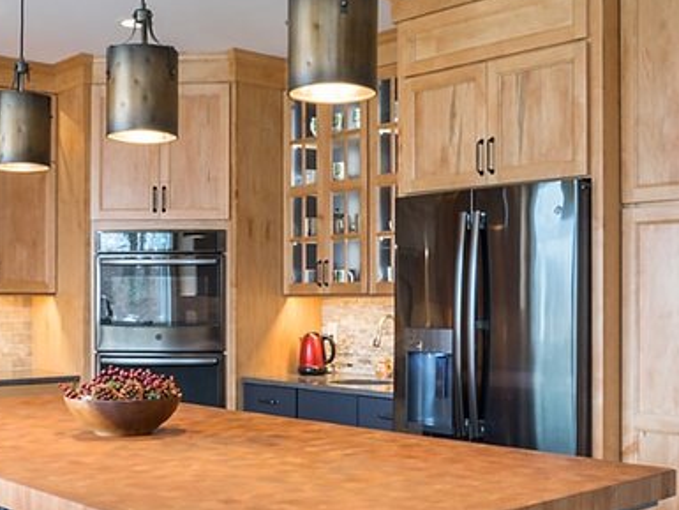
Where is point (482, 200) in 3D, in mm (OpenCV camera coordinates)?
(534, -200, 4039)

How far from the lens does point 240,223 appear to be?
17.7 ft

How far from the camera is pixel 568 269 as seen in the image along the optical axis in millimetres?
3777

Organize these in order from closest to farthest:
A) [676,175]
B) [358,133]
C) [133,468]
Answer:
[133,468] < [676,175] < [358,133]

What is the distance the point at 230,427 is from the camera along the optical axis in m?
2.95

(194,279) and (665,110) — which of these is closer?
(665,110)

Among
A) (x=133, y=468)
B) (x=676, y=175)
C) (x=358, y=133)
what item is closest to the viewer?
(x=133, y=468)

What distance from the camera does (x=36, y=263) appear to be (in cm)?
560

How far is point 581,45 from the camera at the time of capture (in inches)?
151

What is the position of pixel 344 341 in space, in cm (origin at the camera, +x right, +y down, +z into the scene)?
(2, 49, 573)

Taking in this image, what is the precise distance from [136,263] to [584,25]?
8.39 ft

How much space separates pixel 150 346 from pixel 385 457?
9.89ft

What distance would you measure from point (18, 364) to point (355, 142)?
7.68 ft

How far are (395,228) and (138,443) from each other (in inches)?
80.6

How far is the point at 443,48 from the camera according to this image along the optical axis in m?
4.26

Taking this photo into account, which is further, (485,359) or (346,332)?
(346,332)

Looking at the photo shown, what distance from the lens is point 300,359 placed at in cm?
563

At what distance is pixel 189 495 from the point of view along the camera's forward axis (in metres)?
1.87

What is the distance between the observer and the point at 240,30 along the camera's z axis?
5.08 metres

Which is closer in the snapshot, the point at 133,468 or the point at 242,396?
the point at 133,468

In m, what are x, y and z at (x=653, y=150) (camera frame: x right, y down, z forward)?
(1.08, -0.35, 3.76)

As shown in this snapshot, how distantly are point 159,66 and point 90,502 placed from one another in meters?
1.37

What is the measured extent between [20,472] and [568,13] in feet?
8.73
